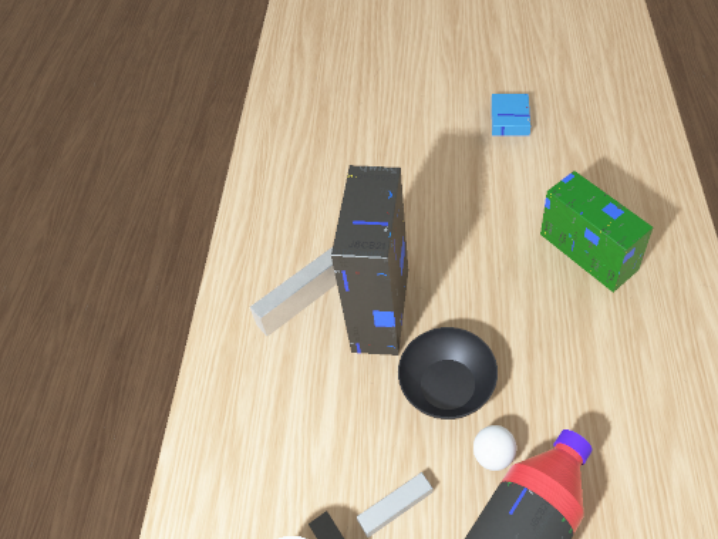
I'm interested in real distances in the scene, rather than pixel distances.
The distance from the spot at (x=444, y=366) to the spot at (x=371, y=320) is 92 millimetres.
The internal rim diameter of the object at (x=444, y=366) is 90 millimetres.
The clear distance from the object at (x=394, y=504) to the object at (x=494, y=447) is 45 millimetres.
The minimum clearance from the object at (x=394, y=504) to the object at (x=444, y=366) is 47 millimetres.
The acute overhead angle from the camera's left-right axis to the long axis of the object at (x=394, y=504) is 31 degrees.
